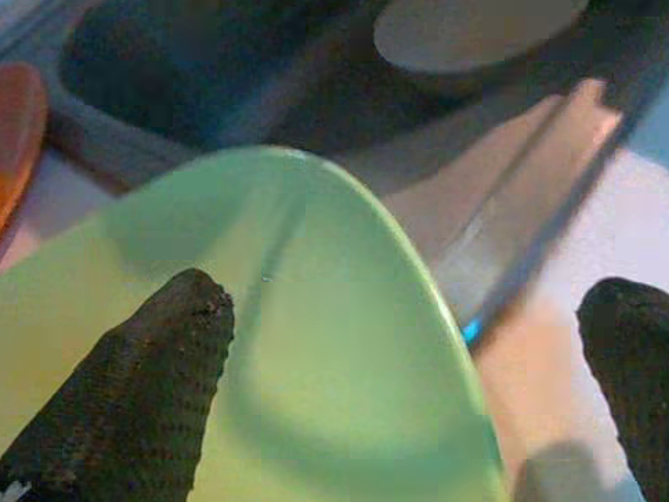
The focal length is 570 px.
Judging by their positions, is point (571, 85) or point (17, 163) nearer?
point (571, 85)

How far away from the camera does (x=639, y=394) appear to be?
7.9 centimetres

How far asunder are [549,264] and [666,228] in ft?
0.108

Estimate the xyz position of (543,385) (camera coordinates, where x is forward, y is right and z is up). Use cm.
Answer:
(13.6, 5.2, -3.3)

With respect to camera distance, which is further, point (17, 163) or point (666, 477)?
point (17, 163)

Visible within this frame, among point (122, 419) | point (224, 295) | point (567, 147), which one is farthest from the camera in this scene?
point (567, 147)

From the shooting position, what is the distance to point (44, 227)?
26.0 centimetres

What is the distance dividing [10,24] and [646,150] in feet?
1.456

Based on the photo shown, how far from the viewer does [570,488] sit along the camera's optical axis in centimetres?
12.1

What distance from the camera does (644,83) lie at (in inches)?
6.97

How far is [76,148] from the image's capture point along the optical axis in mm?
290

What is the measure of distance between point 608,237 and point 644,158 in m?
0.030

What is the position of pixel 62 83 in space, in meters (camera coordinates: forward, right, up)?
(0.346, -0.165, 0.102)

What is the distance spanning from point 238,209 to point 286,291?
30mm

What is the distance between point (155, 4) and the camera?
1.388 feet

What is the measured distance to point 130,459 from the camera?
0.217ft

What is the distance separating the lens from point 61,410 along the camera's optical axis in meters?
0.065
